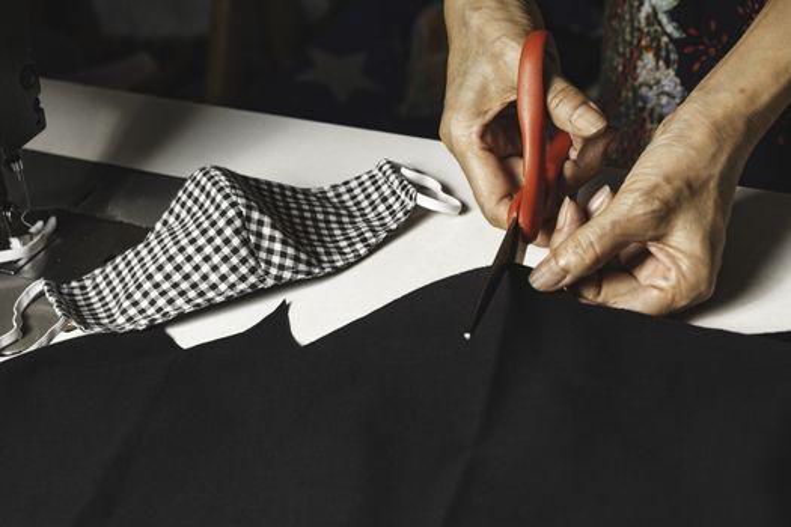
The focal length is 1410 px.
> How far back from the lens is the gingham checkered fabric @ (237, 244)? Roughly is fine. Tell me briefly.
Depth: 758 mm.
> What depth does the camera see the metal scissor blade @ (496, 274) at? Roughly is fine. Answer in a sentence.
It's about 731 mm away.
> Let me know the depth of the white elastic strap @ (431, 193). Roughly is fine. Answer in a sentence.
I'd estimate 841 mm.
> From the metal scissor blade @ (496, 274), how far is the white elastic strap @ (431, 193)? Roughly is fine. Answer in a sentence.
It's about 124 mm.
> Checking: how far is the scissors @ (534, 169) from my camera right now? Roughly is fine. Tell me briefly.
Estimated at 764 mm.
> From this vantage point, how far off is pixel (699, 107)? Roughly is fine. Tell me briefly.
Estimated at 755 mm.
